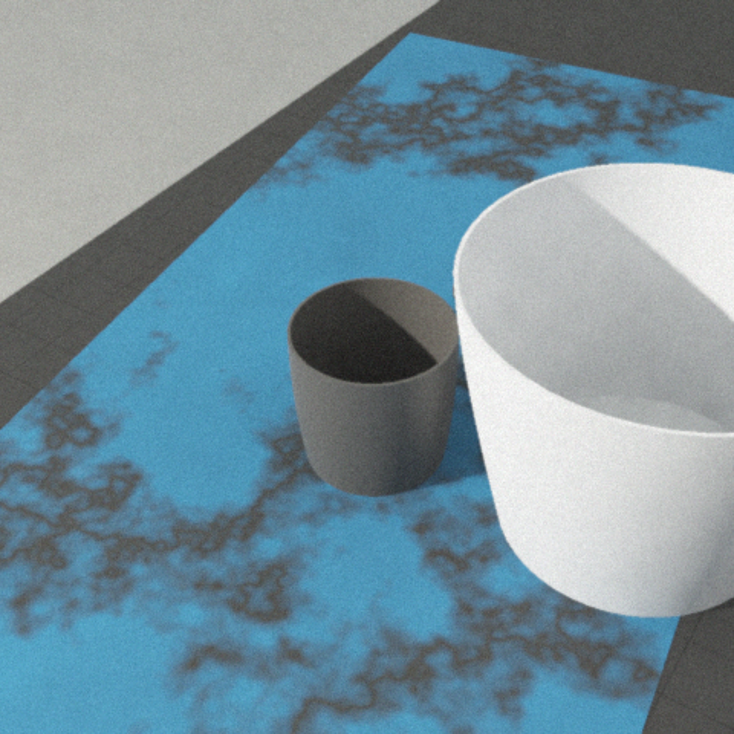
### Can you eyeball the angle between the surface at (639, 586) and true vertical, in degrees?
~12°

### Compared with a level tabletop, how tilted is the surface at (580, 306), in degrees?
~79°

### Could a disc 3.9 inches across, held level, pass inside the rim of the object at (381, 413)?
no

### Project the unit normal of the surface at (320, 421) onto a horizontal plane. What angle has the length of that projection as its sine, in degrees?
~88°

